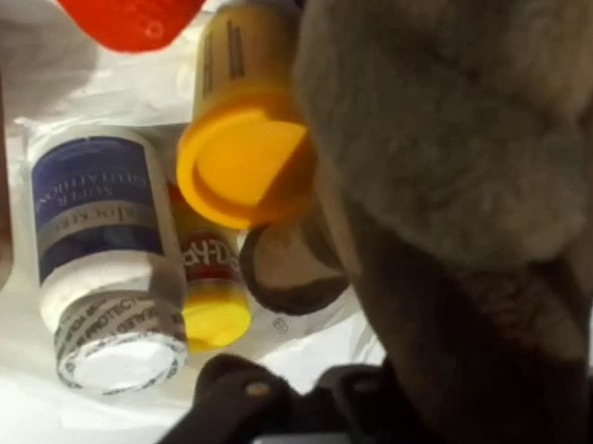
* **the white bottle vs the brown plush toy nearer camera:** the brown plush toy
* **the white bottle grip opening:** 4 cm
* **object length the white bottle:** 9 cm
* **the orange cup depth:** 20 cm
